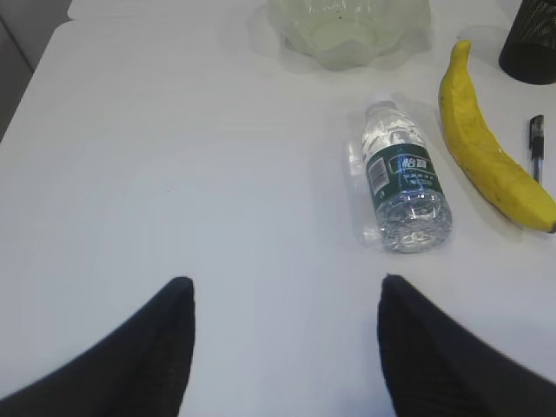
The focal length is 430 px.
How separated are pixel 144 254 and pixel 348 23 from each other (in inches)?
17.21

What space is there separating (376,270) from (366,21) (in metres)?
0.398

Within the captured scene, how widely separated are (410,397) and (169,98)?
49.1 centimetres

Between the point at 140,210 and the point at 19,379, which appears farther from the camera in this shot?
the point at 140,210

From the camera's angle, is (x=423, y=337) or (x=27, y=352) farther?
(x=27, y=352)

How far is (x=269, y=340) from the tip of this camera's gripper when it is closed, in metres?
0.234

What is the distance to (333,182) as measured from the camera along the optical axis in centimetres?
43.7

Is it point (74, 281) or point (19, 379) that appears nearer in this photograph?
point (19, 379)

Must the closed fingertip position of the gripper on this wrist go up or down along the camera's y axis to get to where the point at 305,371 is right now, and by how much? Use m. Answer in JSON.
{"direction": "down", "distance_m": 0.102}

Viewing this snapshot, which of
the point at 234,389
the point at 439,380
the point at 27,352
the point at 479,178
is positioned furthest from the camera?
the point at 479,178

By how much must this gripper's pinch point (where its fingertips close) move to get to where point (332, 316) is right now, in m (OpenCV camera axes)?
(0.042, 0.068, 0.229)

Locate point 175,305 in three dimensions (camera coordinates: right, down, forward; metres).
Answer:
(-0.024, 0.026, 0.101)

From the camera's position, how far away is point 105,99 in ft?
1.748

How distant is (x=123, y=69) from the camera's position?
1.867 feet

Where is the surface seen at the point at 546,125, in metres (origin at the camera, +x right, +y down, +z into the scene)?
(0.297, -0.076, 0.477)

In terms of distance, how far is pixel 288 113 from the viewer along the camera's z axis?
0.505 metres

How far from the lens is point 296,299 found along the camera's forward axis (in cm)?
35.9

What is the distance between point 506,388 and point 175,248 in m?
0.354

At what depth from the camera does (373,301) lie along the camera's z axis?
1.168ft

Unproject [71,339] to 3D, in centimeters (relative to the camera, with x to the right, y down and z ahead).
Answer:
(-16.6, 11.7, 34.7)

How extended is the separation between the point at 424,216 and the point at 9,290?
35.9cm

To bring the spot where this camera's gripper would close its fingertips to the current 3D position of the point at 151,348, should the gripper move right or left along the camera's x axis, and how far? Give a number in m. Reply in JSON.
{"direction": "left", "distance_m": 0.027}

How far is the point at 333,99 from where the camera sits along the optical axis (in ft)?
1.697

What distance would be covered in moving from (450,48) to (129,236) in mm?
468

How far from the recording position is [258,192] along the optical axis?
432 mm

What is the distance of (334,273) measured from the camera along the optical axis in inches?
14.69

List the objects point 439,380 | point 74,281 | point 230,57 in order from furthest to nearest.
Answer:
1. point 230,57
2. point 74,281
3. point 439,380
